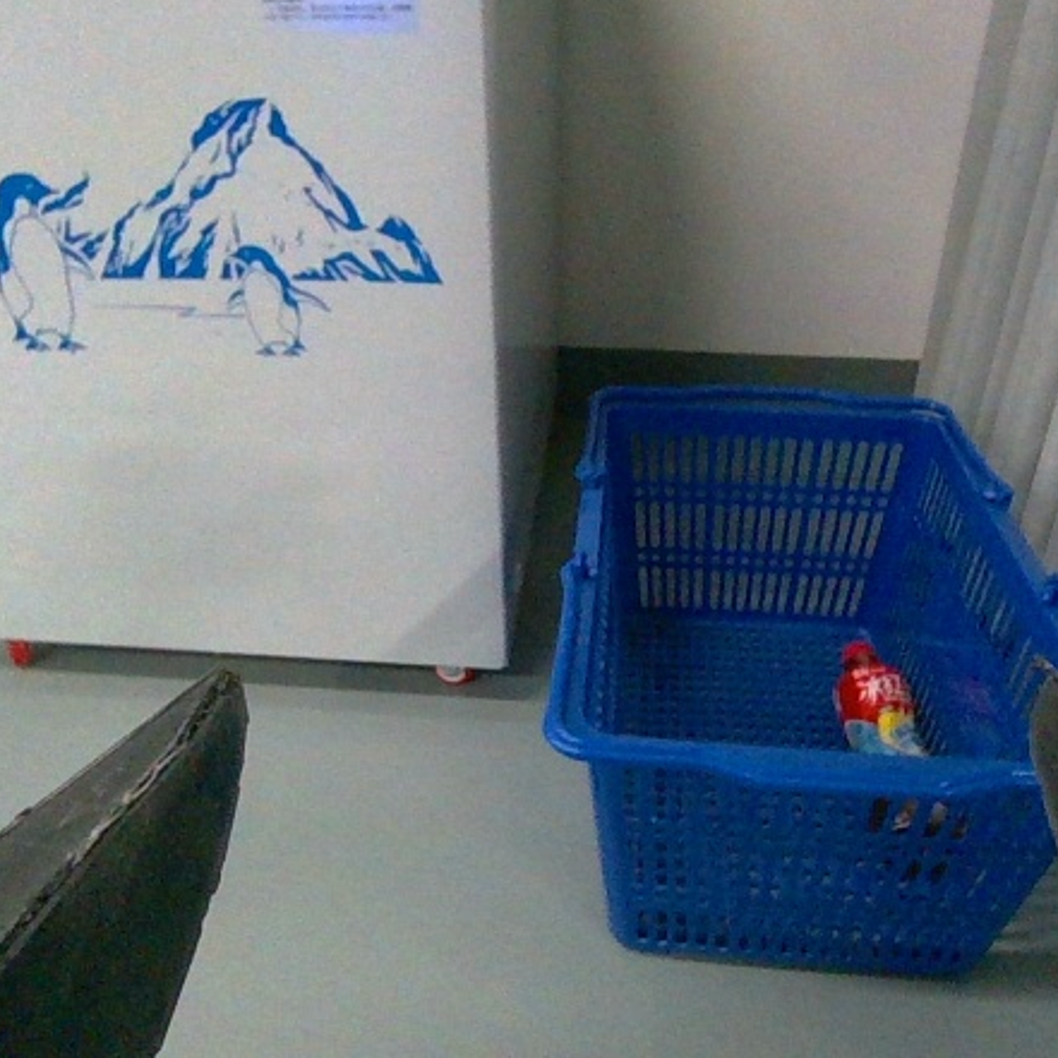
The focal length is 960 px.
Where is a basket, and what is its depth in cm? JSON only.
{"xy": [792, 867], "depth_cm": 59.1}
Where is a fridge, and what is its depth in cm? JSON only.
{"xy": [169, 315], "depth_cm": 68.1}
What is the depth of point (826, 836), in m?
0.573
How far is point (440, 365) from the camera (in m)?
0.691
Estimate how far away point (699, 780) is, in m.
0.558
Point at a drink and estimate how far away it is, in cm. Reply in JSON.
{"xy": [881, 701], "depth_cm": 76.8}
